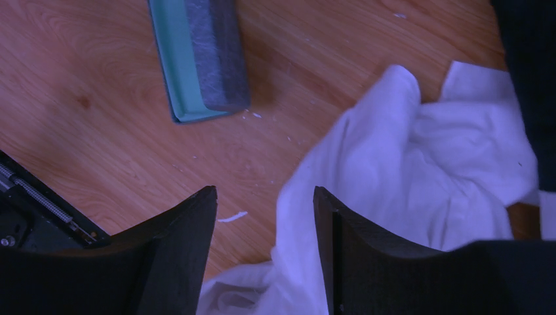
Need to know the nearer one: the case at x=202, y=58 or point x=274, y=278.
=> case at x=202, y=58
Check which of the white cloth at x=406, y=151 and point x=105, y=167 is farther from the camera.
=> point x=105, y=167
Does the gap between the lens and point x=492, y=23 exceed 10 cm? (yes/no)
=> yes
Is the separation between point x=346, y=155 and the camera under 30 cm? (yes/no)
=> yes
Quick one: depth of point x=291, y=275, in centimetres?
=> 23.4
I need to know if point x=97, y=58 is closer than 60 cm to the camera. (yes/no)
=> yes
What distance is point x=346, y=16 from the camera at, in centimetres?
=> 24.7
